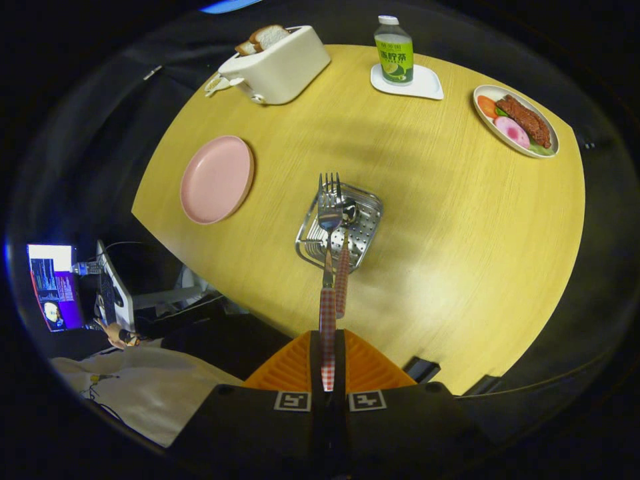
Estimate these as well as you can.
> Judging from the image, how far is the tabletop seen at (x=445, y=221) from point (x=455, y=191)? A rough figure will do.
0.06 metres
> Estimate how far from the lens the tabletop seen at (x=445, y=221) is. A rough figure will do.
0.28 metres
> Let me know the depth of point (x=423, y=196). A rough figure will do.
0.30 metres
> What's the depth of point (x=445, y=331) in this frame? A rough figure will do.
0.27 metres
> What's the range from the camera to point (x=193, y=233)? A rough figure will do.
0.44 metres
